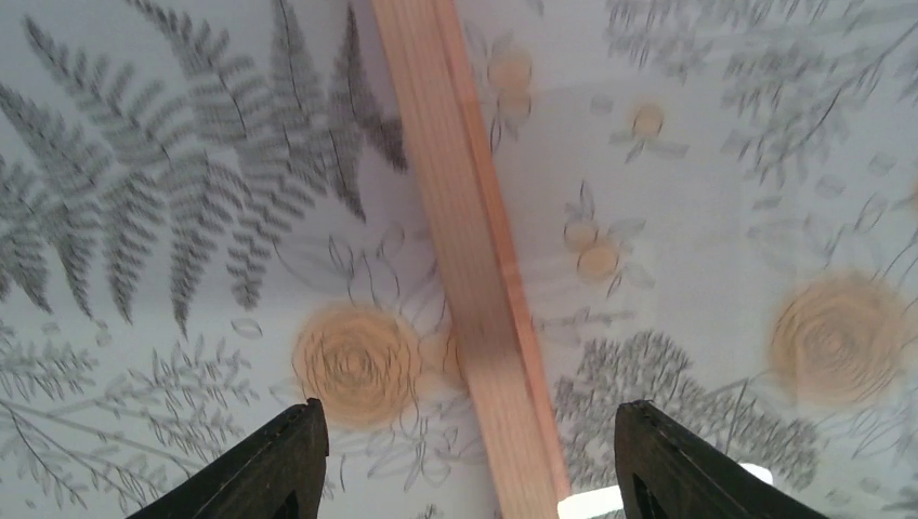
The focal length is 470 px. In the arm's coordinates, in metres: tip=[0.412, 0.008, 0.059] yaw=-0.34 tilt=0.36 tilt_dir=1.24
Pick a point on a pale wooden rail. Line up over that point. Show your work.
Pale wooden rail: at (419, 22)
Spot straight below the gripper: (470, 369)
Offset right in the image ≈ -0.012 m
Offset up in the image ≈ 0.094 m
Image right, in the arm's axes = (cos(yaw), sin(yaw)) = (cos(-0.34), sin(-0.34)) = (0.943, -0.333)
Image up, in the arm's axes = (-sin(yaw), cos(yaw)) = (0.333, 0.943)
Move = offset right × image right + offset up × image up = -0.012 × (0.943, -0.333) + 0.094 × (0.333, 0.943) = (0.020, 0.093) m
Target = tip + move = (0.412, 0.008) + (0.020, 0.093) = (0.432, 0.101) m
Distance to move = √(0.020² + 0.093²) = 0.095 m
Lined up already (within 0.02 m)? 0.095 ≥ 0.02, so no
